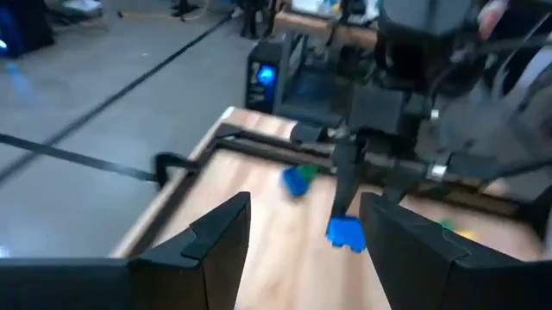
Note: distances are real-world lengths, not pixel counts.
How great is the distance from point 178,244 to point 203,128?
2.110 metres

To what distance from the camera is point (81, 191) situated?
4.991ft

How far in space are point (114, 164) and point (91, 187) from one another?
0.668ft

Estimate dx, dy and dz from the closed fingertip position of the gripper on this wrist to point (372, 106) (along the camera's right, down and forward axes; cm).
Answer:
(5.9, -5.7, 9.7)

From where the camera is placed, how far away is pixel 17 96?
2108 mm

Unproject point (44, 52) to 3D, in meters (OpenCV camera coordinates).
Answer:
(-2.282, -1.027, 2.689)

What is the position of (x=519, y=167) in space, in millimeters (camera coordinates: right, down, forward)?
(455, 19, 521)

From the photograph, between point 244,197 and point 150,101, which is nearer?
point 244,197

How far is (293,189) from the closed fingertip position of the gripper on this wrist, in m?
0.467

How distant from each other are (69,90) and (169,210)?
2398 millimetres

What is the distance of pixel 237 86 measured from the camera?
2662mm

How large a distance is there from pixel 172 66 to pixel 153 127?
3.529 feet

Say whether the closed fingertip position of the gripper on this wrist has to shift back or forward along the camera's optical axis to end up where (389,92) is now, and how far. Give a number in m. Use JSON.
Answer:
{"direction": "forward", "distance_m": 0.090}

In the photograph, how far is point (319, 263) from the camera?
0.474 metres

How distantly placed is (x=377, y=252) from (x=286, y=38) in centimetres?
180.9

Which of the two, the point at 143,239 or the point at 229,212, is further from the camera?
the point at 143,239

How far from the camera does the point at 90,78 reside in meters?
2.433

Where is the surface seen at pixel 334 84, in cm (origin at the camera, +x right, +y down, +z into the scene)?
(54.0, -70.6, 271.2)

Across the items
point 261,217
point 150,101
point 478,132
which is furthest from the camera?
point 478,132

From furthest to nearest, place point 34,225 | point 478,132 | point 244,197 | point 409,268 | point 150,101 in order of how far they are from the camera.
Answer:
point 478,132, point 150,101, point 34,225, point 244,197, point 409,268

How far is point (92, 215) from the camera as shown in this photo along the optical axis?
142.1 centimetres

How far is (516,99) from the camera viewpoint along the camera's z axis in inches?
122.75

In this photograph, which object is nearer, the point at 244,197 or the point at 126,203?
the point at 244,197

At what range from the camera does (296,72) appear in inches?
110.57

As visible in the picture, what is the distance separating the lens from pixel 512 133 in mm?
2579

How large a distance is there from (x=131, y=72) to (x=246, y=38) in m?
1.673

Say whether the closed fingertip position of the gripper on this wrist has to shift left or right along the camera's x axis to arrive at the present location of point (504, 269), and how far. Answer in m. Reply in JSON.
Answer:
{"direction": "right", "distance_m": 0.026}
